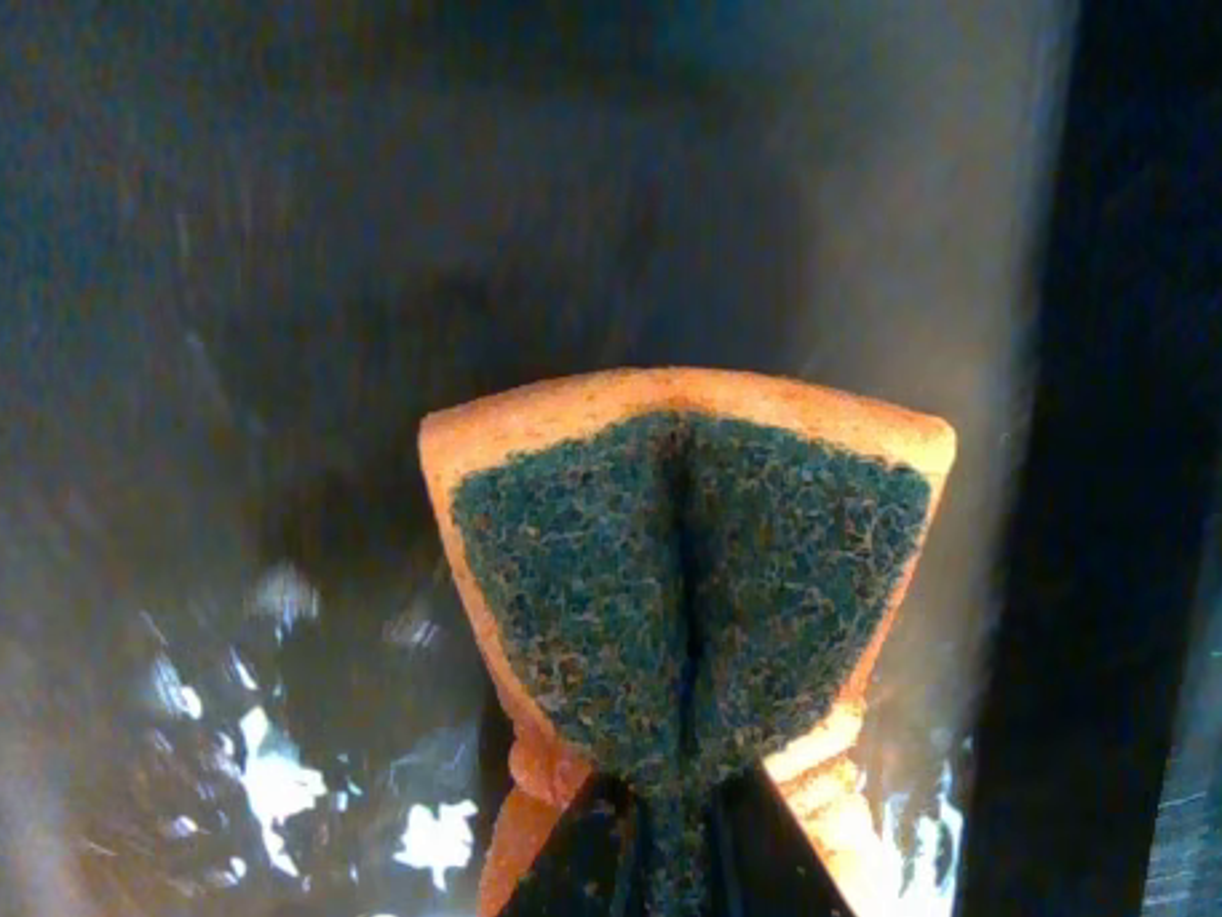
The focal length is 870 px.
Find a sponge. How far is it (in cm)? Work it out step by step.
Location: (683, 509)
Endpoints: (450, 564), (858, 709)
Span in the image = √((858 − 450)² + (709 − 564)²) = 433 px
Real span ≈ 4.4 cm
Depth = focal length × real span / span in the image = 870 × 4.4 / 433 = 8.8 cm
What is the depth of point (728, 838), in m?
0.072
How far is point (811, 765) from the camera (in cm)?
8.8
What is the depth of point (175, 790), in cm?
11.4
